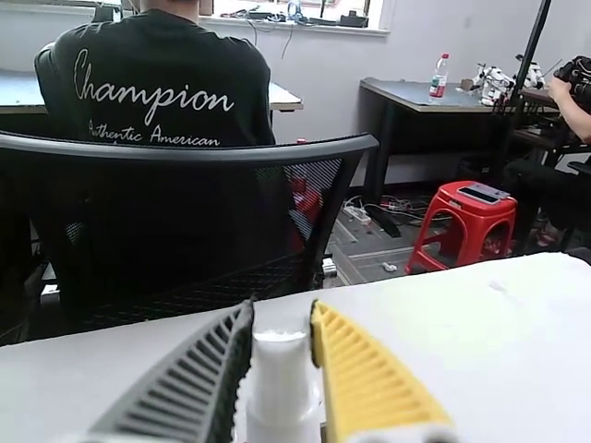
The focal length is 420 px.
Operator: Is the spot at column 554, row 112 or is the spot at column 160, row 74 the farther one from the camera? Tell me briefly.
Robot: The spot at column 554, row 112, I'd say.
Operator: So how far away from us is the spot at column 104, row 345 in this picture? Tell me briefly.
Robot: Estimated at 45.6 centimetres.
Operator: quick q: the spot at column 203, row 56 under 40 centimetres from the cam? Write 1 for yes and 0 for no.
Robot: 0
Operator: need distance the spot at column 160, row 74 to the spot at column 478, row 361
Tell me briefly.
Robot: roughly 61.2 centimetres
Operator: distance from the spot at column 203, row 56 to the spot at column 554, row 112? Answer in a sentence.
Robot: That's roughly 130.6 centimetres.
